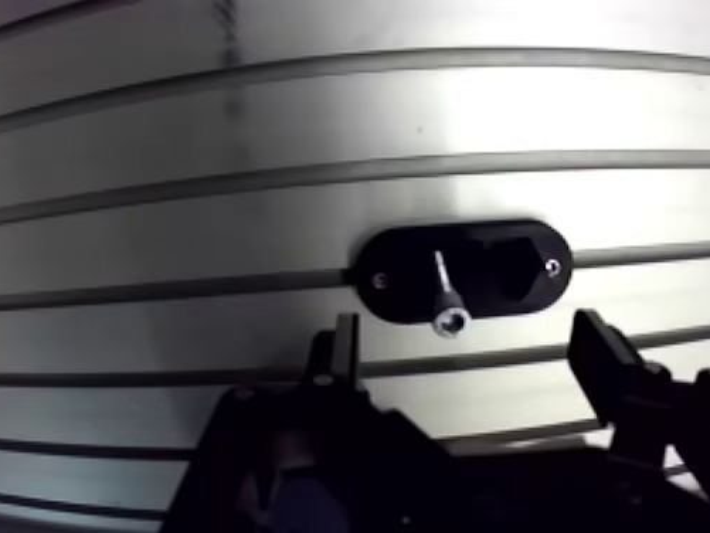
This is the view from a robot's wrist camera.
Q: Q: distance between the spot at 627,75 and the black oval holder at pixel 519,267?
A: 11.0 cm
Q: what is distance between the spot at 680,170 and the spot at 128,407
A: 32.7 cm
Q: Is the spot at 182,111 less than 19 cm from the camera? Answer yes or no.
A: no
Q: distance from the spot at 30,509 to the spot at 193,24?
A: 34.0 cm
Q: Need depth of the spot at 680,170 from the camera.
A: 24.1 cm
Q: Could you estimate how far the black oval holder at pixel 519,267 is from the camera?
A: 23.9 cm
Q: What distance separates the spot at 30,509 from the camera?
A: 31.4 cm
